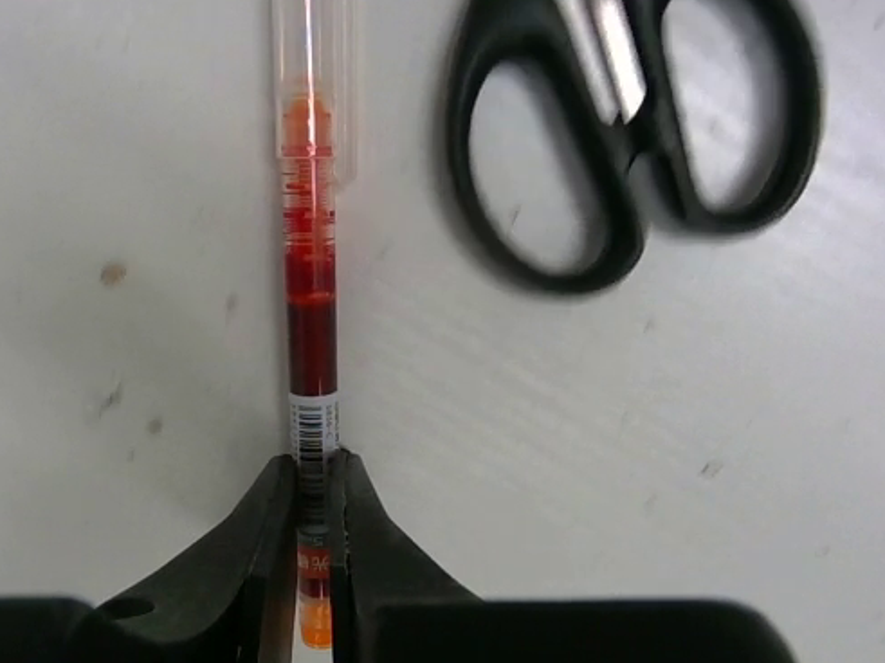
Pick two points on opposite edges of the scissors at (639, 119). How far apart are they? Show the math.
True size ~ 6.5 cm
Endpoints: (446, 119), (821, 119)
Size in the image = 821 - 446 = 375 px
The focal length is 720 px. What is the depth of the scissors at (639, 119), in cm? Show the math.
Distance from the camera = focal length * true size / size in the image = 720 * 6.5 / 375 = 12.5 cm
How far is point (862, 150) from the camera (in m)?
0.128
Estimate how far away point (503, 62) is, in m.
0.125
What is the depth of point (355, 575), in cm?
8.4
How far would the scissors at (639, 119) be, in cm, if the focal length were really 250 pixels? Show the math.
Distance from the camera = focal length * true size / size in the image = 250 * 6.5 / 375 = 4.3 cm
